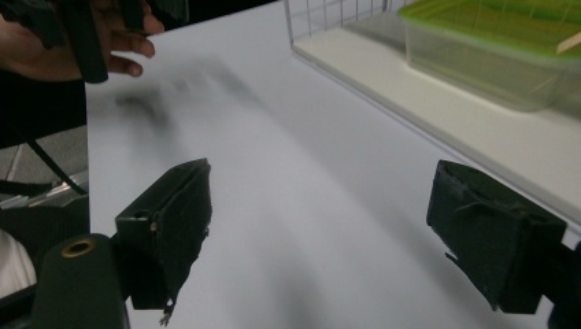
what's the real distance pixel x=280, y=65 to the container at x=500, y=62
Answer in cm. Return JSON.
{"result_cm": 23.2}
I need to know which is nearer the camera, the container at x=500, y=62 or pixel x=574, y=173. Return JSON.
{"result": "pixel x=574, y=173"}
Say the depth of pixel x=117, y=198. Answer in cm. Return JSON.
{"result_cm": 23.1}
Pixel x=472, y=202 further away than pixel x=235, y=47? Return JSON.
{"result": false}
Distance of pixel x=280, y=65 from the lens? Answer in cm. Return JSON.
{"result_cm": 36.9}
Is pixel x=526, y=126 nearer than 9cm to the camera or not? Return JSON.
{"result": false}
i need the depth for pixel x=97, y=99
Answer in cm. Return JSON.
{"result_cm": 36.1}
